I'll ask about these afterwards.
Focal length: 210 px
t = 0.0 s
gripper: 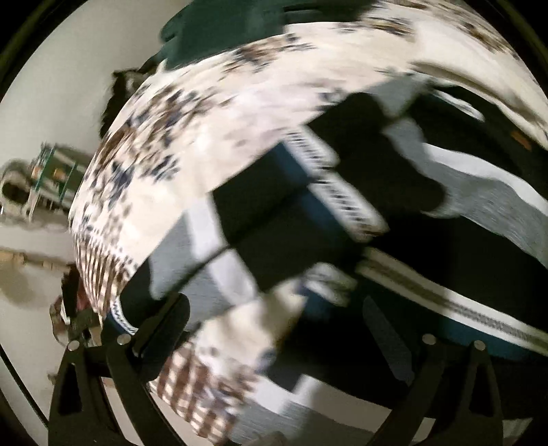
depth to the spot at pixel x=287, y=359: 14.7 cm
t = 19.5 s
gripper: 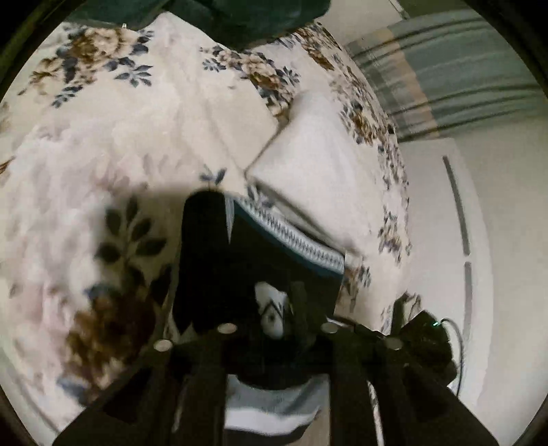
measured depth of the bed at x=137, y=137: 16.0 cm
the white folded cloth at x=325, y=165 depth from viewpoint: 27.6 cm
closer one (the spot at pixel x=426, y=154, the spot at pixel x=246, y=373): the spot at pixel x=246, y=373
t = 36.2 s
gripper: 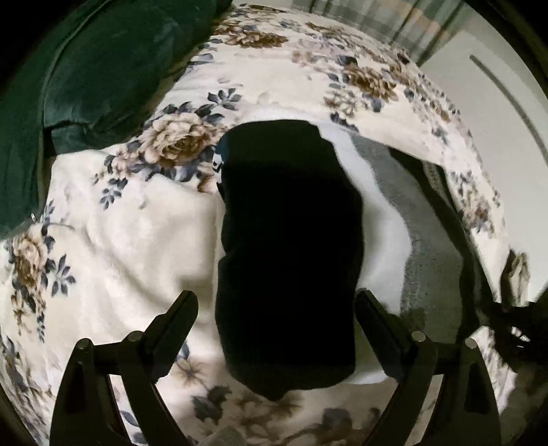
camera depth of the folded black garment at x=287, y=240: 11.2 cm
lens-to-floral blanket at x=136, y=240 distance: 17.7 cm
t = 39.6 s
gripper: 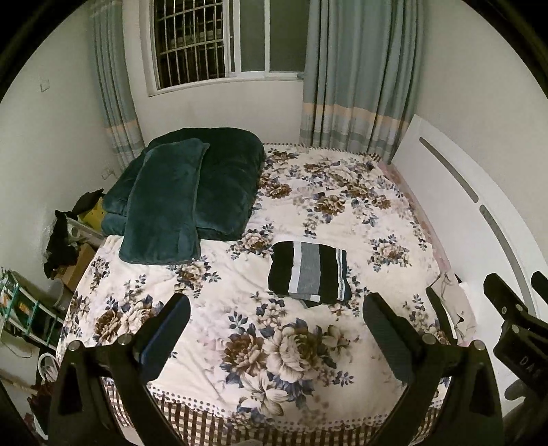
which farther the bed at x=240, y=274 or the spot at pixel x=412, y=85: the spot at pixel x=412, y=85
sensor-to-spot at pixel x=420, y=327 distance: 59.9 cm
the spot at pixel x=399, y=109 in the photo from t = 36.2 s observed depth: 33.2 cm
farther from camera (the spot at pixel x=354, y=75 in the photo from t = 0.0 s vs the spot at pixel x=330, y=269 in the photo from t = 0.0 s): the spot at pixel x=354, y=75 in the photo from t = 0.0 s
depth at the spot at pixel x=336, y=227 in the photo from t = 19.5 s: 29.3 cm
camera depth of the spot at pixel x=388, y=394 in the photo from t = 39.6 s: 44.5 cm
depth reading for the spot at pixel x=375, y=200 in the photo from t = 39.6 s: 103.8 cm
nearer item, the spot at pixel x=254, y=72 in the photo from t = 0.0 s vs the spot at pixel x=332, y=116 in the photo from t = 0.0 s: the spot at pixel x=332, y=116 in the photo from t = 0.0 s
